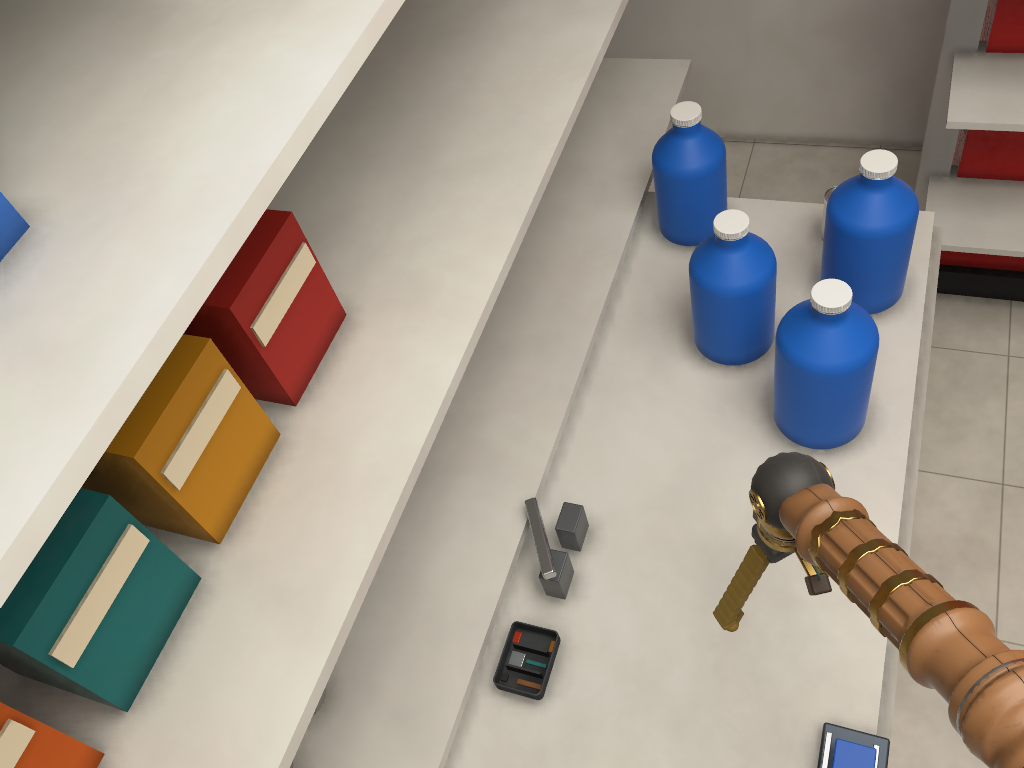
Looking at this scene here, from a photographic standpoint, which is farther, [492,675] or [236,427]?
[492,675]

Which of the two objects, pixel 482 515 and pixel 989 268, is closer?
pixel 482 515

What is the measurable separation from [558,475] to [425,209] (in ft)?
2.030

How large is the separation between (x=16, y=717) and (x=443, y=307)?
76.8cm

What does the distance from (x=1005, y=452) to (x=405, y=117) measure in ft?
6.207

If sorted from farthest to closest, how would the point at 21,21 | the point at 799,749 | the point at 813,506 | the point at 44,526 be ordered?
the point at 799,749, the point at 21,21, the point at 813,506, the point at 44,526

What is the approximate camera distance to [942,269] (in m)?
2.804

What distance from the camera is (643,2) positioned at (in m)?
3.173

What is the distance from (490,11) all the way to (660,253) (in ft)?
2.196

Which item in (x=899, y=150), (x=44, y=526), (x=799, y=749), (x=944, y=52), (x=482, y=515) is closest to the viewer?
(x=44, y=526)

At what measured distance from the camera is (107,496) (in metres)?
1.018

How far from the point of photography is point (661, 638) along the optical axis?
159.9 centimetres

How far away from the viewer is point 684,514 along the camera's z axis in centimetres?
173.3

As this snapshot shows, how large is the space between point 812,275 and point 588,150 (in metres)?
0.668

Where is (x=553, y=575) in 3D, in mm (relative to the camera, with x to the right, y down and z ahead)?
(74, 341, 1611)

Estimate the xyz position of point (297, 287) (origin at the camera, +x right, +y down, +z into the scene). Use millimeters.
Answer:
(-305, -137, 1287)

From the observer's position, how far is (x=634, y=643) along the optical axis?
160.3cm

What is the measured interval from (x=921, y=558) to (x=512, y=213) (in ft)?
5.183

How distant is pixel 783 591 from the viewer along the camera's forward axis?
160.4cm

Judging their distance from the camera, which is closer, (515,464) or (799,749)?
(799,749)

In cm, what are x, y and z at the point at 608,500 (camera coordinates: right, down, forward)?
(19.0, 23.0, 178.5)

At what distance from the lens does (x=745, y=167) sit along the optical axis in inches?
133.85

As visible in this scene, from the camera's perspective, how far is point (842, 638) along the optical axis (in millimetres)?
1535
